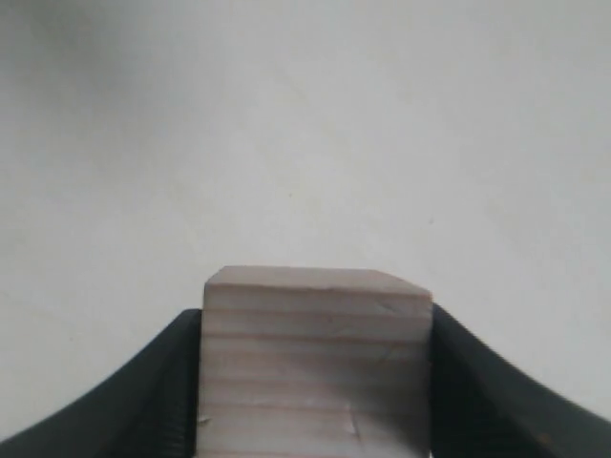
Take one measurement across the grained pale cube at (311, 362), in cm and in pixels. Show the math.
True size ≈ 4.7 cm
Edges: (202, 361), (429, 365)
Apparent size = sqrt((429 - 202)^2 + (365 - 361)^2) = 227 px
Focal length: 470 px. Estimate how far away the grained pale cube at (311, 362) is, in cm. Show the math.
Depth = focal length * true size / apparent size = 470 * 4.7 / 227 = 9.7 cm
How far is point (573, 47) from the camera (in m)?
0.27
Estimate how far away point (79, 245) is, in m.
0.22
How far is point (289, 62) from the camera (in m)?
0.24
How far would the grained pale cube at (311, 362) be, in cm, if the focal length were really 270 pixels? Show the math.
Depth = focal length * true size / apparent size = 270 * 4.7 / 227 = 5.6 cm
